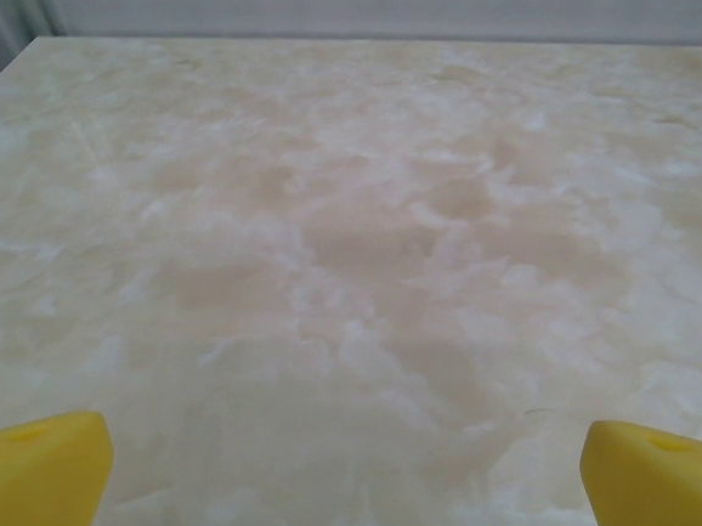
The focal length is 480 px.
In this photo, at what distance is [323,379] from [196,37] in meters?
0.378

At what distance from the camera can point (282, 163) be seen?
11.69 inches

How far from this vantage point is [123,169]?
0.962 ft

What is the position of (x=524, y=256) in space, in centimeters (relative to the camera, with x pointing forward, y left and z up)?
(24.8, -8.9, 0.3)

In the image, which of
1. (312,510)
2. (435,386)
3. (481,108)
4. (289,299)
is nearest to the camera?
(312,510)

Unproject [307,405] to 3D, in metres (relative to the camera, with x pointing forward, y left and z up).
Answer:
(0.196, 0.018, -0.059)

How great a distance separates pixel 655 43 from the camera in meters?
0.436

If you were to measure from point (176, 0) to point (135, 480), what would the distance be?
406mm

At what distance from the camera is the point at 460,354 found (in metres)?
0.211

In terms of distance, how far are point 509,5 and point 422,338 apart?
13.51 inches

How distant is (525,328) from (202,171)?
0.204 metres

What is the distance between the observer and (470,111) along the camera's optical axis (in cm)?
33.4

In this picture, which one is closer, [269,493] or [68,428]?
[68,428]

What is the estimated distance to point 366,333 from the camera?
0.715ft

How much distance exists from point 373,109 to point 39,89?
0.255 meters

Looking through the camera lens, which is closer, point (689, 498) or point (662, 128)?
point (689, 498)

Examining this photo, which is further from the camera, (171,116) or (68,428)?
(171,116)

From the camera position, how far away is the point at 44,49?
0.398 metres

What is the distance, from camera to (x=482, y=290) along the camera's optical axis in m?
0.234

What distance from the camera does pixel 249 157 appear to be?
0.300 meters

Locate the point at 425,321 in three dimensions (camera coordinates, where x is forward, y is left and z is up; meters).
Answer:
(0.222, -0.035, -0.027)

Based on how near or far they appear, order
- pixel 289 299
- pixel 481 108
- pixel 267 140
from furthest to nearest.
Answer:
pixel 481 108 → pixel 267 140 → pixel 289 299

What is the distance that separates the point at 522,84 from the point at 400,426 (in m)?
0.283
